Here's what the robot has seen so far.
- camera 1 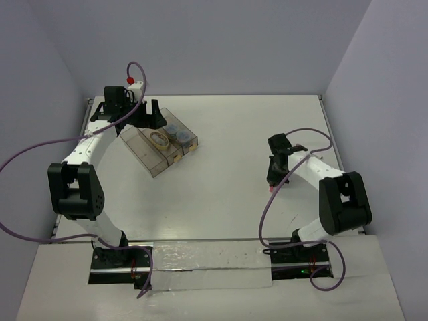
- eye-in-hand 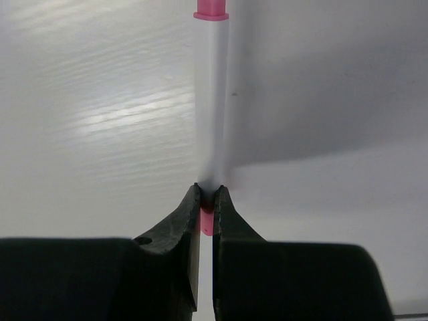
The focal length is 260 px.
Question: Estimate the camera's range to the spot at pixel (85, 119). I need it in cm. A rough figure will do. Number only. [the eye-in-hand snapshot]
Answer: 14

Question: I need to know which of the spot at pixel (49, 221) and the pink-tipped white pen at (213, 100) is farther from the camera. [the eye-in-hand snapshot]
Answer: spot at pixel (49, 221)

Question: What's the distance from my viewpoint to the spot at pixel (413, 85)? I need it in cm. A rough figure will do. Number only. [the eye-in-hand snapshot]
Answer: 13

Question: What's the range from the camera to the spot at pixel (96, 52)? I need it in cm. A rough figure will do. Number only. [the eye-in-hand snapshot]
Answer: 12

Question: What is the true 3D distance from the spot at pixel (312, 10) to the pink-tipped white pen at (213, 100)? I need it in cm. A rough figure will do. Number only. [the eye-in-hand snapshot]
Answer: 6

